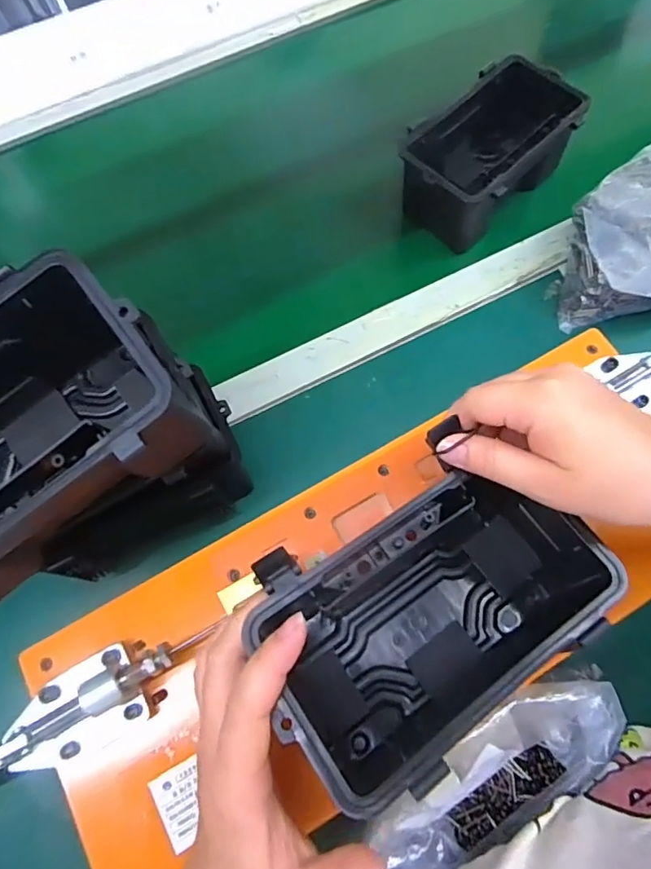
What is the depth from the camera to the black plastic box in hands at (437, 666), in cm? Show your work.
Opposite edges: (279, 740), (539, 504)
Real span across the line of sight ≈ 18.9 cm
Span in the image = √((539 - 279)² + (740 - 504)²) = 351 px
Focal length ≈ 530 px
Distance from the camera = focal length · real span / span in the image = 530 · 18.9 / 351 = 28.5 cm
